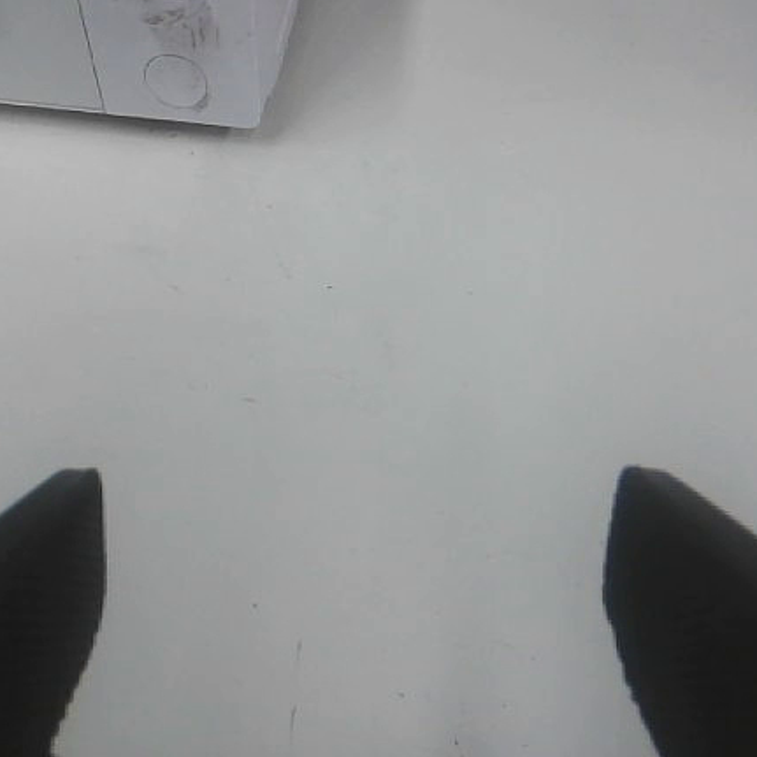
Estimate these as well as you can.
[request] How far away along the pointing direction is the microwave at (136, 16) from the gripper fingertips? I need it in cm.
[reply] 39 cm from the fingertips.
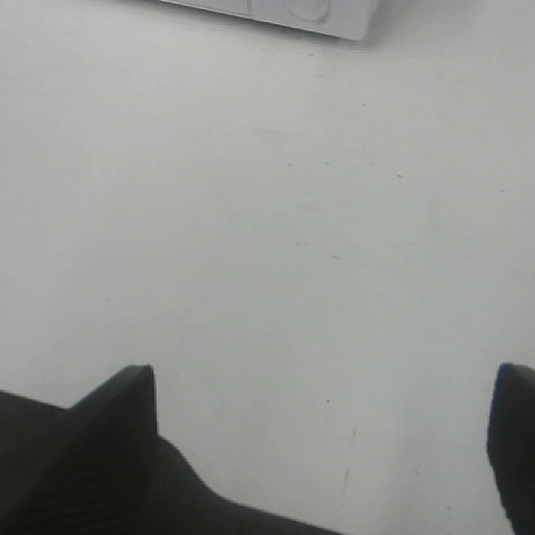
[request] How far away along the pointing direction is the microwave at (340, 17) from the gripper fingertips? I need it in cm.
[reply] 37 cm from the fingertips.
